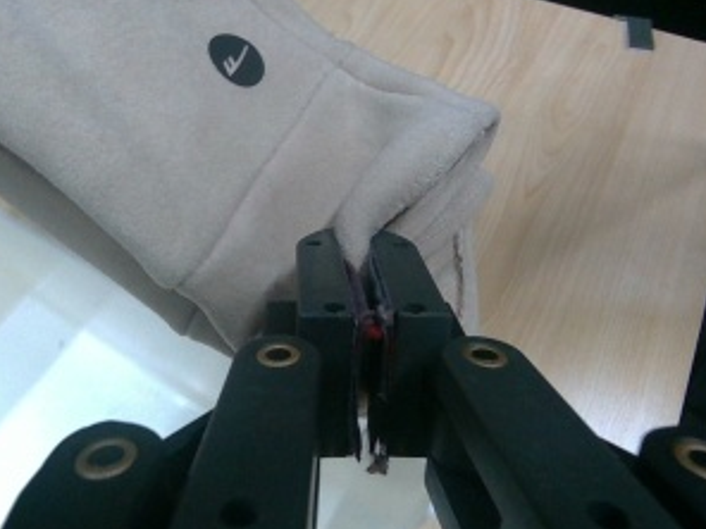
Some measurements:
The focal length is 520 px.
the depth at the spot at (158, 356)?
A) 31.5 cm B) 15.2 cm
A

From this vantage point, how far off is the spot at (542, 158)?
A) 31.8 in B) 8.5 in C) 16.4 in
C

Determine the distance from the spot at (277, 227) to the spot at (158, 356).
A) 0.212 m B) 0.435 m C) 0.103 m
A

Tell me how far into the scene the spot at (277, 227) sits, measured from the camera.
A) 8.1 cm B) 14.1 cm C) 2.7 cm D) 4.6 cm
B

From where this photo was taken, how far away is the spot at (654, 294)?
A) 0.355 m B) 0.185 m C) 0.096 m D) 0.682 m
A

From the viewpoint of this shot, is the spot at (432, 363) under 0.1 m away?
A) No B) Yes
B

